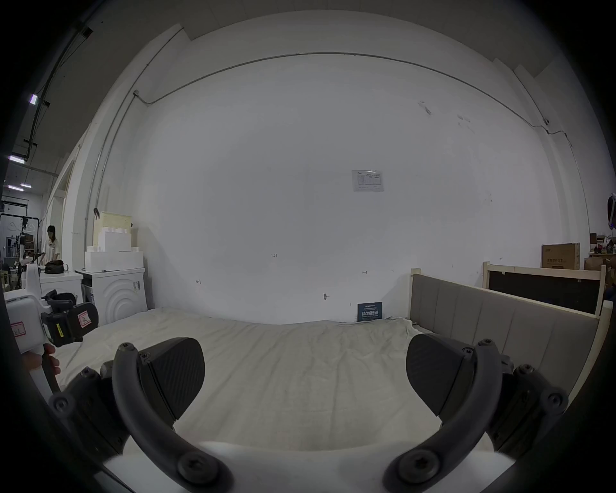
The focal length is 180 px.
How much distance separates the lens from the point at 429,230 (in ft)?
3.812

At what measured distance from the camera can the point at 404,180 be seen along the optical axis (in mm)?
1183

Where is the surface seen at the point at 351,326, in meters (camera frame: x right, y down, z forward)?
(0.268, 0.498, 1.059)

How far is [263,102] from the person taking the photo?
4.216ft

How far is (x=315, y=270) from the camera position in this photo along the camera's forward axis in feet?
3.983

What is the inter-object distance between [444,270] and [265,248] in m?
1.359

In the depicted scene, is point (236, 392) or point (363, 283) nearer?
point (236, 392)

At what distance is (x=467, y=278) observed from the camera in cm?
112.0

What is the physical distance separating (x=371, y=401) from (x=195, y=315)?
4.271 feet

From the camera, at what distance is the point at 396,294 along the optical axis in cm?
116.9

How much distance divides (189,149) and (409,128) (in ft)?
6.540

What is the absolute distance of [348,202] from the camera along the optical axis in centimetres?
121.2

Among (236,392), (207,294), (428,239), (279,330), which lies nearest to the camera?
(236,392)

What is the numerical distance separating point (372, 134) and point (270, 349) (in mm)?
1609

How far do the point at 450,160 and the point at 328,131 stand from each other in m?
1.084

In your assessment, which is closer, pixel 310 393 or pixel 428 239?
pixel 310 393

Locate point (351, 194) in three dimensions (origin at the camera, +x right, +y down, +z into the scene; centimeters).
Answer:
(29.6, -36.1, 121.2)

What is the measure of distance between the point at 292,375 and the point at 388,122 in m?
1.796

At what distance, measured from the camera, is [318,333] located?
0.977 metres

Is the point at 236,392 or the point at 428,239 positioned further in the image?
the point at 428,239

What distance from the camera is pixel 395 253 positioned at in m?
1.180

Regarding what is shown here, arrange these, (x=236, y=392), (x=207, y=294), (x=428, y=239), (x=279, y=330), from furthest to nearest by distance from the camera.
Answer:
(x=207, y=294), (x=428, y=239), (x=279, y=330), (x=236, y=392)

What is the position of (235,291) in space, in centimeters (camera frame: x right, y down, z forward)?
(-53.5, 32.4, 124.4)
